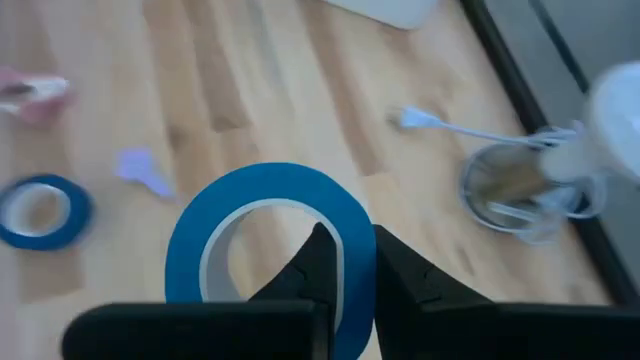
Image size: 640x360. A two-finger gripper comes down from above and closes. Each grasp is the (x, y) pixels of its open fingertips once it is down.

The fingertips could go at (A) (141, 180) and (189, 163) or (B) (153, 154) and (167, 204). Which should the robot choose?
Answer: B

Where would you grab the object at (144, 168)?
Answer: [[123, 193], [174, 171]]

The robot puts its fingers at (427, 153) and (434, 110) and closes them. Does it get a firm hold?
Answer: Yes

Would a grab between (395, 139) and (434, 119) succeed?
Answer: Yes

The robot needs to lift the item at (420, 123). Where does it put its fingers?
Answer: [[407, 149], [418, 101]]

